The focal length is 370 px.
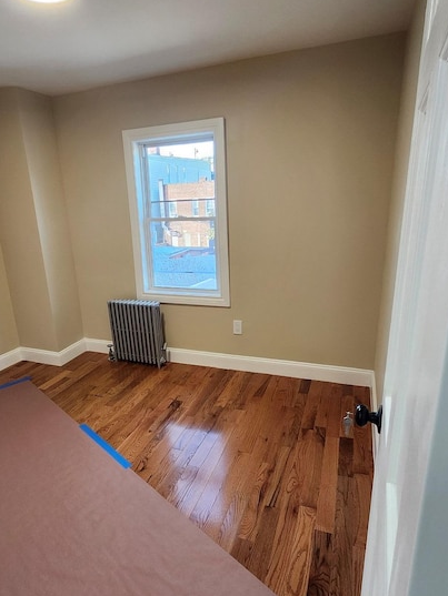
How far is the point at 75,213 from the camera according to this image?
3.46m

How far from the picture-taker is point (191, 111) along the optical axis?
2.91 metres

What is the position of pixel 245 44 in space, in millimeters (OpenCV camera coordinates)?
(118, -1590, 2465)

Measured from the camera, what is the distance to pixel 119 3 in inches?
73.2

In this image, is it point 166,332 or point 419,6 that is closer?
point 419,6

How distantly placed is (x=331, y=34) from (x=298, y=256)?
138cm

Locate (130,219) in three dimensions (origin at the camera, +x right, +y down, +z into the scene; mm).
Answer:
(-842, -687, 3290)

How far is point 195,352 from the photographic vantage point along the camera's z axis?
3380 mm

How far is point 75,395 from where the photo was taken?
9.48 ft

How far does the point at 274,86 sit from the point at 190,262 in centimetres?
147

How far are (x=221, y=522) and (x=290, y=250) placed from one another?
6.30 ft

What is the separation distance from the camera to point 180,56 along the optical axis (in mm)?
2563

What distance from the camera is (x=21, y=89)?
297 centimetres

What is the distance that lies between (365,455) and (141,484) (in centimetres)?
130

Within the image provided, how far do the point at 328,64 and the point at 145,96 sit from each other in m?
1.38

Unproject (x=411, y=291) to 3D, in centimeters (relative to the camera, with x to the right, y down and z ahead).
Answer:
(35, -1, 74)

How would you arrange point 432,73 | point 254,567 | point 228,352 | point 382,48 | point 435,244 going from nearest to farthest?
point 435,244 < point 432,73 < point 254,567 < point 382,48 < point 228,352

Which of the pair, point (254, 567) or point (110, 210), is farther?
point (110, 210)

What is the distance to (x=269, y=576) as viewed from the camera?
145cm

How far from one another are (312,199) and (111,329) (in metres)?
2.13

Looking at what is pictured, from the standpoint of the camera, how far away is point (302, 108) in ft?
8.73

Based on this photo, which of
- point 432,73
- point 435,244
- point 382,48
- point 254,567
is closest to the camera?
point 435,244

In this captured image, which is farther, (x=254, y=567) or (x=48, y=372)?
(x=48, y=372)
